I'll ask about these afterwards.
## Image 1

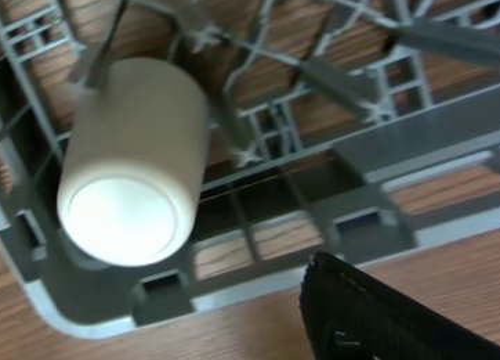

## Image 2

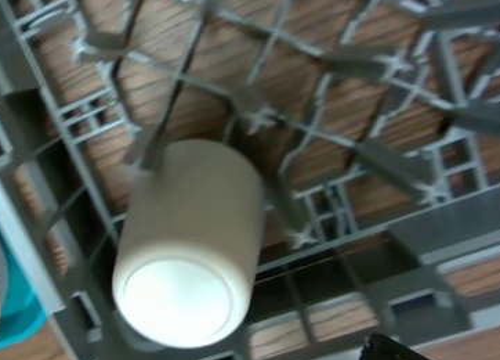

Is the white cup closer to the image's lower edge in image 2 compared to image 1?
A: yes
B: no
A
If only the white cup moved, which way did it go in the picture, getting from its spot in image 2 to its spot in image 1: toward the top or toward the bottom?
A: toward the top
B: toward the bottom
A
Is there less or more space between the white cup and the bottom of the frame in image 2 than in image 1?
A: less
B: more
A
